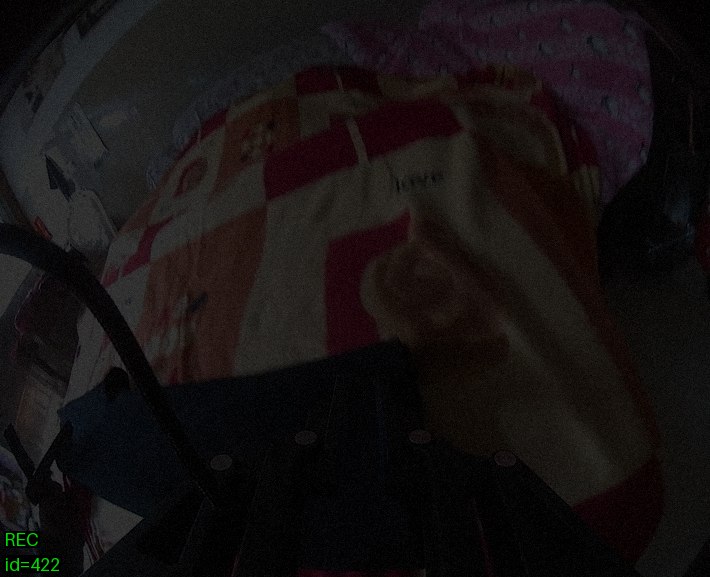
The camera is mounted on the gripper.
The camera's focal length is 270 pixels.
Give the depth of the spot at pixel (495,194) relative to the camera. Measured from the camera, the spot at pixel (495,194) is 20.8 cm away.
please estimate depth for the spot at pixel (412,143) From where the picture was taken, the spot at pixel (412,143) is about 26.0 cm away.
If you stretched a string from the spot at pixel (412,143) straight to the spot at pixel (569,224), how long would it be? The spot at pixel (412,143) and the spot at pixel (569,224) sit about 22.6 cm from each other.
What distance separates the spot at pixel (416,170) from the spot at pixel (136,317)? Between the spot at pixel (416,170) and the spot at pixel (136,317), the distance is 44.5 cm.
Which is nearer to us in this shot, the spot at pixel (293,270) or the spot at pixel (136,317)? Depth-wise, of the spot at pixel (293,270) and the spot at pixel (136,317), the nearer is the spot at pixel (293,270).
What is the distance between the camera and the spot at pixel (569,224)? The spot at pixel (569,224) is at a depth of 26.0 cm.
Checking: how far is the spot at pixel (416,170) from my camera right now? The depth of the spot at pixel (416,170) is 25.0 cm.
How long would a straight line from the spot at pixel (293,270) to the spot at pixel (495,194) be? From the spot at pixel (293,270) to the spot at pixel (495,194) it is 19.9 cm.
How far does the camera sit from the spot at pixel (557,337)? The spot at pixel (557,337) sits 12.0 cm from the camera.
